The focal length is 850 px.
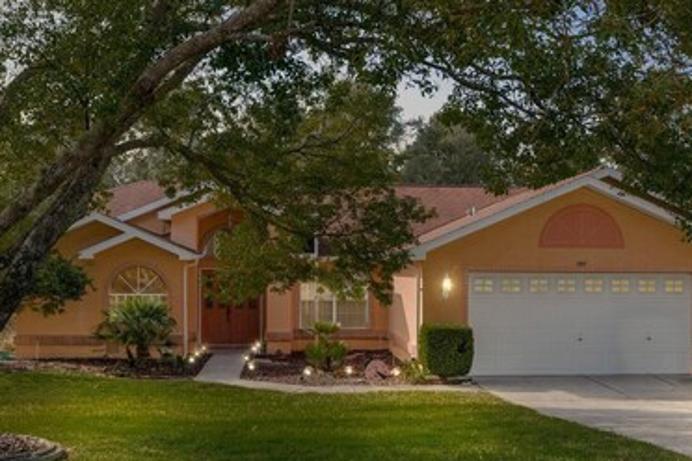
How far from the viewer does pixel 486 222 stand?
1787cm

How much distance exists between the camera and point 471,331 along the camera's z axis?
1743cm

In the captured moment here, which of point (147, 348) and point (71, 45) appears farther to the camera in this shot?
point (147, 348)

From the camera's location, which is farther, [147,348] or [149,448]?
[147,348]

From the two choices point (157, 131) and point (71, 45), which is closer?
point (71, 45)

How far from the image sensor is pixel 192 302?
22839 millimetres

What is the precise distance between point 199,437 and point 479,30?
248 inches

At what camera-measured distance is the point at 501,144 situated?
8.81m

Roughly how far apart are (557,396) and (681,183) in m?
8.24

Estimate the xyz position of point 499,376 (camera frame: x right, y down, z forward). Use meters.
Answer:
(3.30, 3.14, 18.10)

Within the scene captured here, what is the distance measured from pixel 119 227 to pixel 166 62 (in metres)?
13.2

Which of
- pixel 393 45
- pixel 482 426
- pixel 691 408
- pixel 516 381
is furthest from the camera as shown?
pixel 516 381

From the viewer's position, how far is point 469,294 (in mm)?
18326

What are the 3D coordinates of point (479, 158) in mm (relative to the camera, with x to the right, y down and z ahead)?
(7090, -3791, 45380)

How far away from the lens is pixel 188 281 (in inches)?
879

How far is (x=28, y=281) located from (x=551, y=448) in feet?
20.1

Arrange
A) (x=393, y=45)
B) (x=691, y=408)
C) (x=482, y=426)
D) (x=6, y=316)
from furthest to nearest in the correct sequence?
1. (x=691, y=408)
2. (x=482, y=426)
3. (x=6, y=316)
4. (x=393, y=45)

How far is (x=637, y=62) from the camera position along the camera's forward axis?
759 centimetres

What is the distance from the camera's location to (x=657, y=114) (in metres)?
7.41

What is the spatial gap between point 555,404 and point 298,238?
5.24 m

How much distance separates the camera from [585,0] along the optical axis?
732cm

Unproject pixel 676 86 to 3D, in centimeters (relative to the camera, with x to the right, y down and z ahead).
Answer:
(282, -123, 722)

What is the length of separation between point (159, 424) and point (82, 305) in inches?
391
